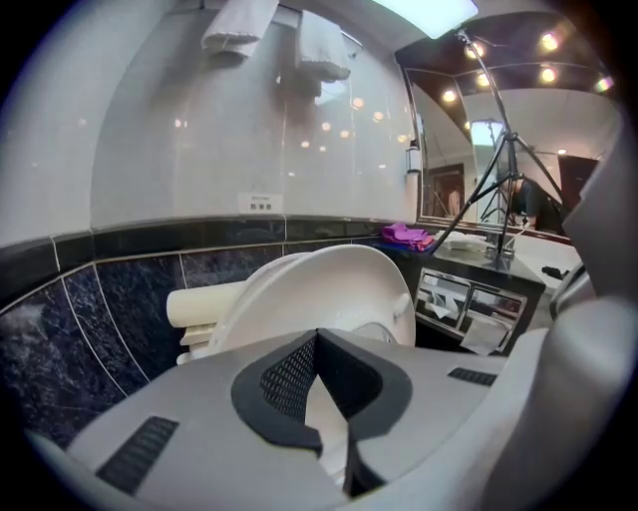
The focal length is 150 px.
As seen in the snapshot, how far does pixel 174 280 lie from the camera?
0.815 feet

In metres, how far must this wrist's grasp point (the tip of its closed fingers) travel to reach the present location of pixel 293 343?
0.031

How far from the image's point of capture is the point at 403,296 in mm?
167

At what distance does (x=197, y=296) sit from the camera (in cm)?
23.2

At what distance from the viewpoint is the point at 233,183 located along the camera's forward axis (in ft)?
0.910

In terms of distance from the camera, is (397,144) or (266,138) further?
(397,144)

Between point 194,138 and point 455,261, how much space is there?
2.218ft

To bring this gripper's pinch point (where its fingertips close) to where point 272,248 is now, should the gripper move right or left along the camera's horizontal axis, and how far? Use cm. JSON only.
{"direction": "left", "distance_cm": 10.9}

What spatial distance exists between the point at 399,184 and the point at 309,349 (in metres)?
0.702

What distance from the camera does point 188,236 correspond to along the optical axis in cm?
25.0

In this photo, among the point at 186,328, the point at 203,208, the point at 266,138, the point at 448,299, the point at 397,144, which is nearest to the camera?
the point at 186,328

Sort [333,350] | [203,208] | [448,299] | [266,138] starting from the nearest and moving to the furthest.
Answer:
[333,350] < [203,208] < [266,138] < [448,299]

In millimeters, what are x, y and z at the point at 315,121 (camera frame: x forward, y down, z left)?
(333, -361, -1)

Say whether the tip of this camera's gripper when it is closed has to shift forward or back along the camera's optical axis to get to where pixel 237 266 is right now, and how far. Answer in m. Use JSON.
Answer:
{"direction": "forward", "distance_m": 0.206}

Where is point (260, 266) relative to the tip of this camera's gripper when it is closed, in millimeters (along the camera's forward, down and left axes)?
(234, -23, 137)

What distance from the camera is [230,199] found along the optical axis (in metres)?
0.282

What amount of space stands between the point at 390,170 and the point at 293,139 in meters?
0.410

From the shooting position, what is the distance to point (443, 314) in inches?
12.79

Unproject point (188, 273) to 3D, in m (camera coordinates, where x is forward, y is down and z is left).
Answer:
(0.263, 0.042, 0.266)

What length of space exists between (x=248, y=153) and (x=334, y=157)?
0.234 m

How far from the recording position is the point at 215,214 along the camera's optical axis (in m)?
0.272

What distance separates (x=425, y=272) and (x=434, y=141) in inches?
35.68

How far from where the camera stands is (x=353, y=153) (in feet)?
1.367

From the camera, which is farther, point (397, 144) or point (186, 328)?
point (397, 144)

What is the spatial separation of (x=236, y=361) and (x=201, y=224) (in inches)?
11.60

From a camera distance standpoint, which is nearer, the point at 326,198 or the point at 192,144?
the point at 192,144

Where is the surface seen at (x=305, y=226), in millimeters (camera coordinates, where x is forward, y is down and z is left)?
(381, -72, 25)
